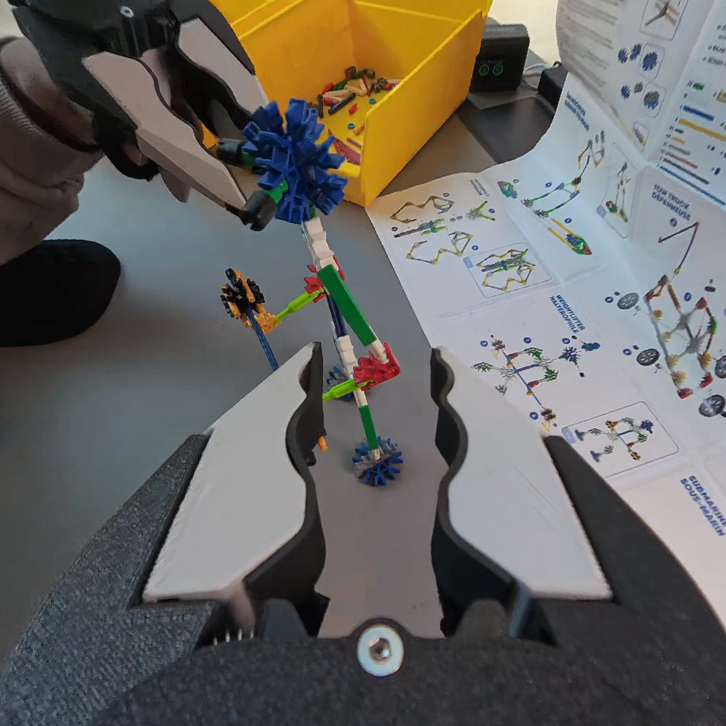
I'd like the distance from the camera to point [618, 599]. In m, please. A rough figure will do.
Maybe 0.06 metres.
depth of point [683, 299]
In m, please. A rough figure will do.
Estimated at 0.31 metres.
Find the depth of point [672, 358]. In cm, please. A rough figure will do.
32 centimetres.
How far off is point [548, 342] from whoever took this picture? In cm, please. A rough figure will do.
I'd estimate 35 centimetres.
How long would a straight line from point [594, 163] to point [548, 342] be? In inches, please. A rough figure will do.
Around 8 inches.
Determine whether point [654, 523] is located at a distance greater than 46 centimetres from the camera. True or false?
False.
